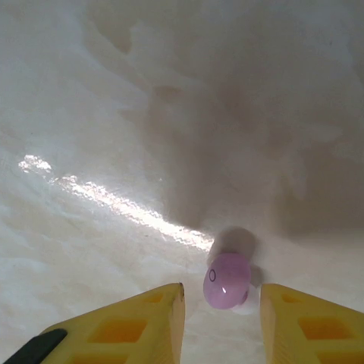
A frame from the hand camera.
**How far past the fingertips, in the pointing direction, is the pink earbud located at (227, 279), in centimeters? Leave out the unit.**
0.7

